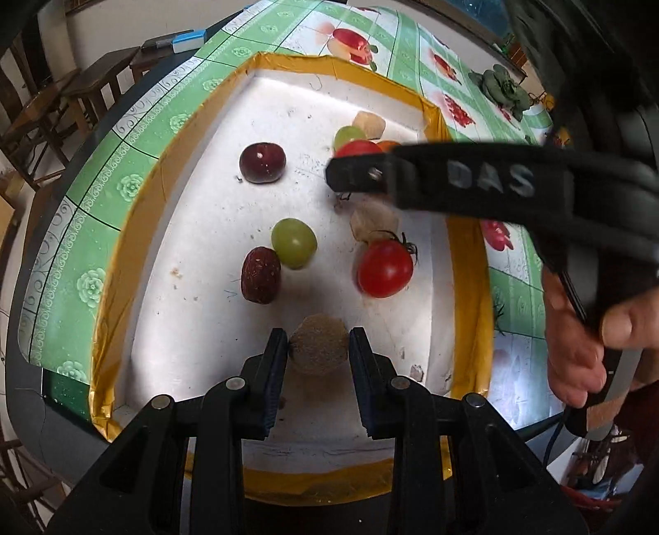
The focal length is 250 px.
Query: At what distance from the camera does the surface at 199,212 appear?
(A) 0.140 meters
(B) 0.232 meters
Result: (A)
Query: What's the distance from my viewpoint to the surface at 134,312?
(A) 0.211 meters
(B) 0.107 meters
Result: (B)
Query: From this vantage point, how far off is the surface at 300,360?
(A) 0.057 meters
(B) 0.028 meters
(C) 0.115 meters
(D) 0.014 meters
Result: (C)
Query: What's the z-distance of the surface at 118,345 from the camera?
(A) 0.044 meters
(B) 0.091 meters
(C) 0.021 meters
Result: (B)
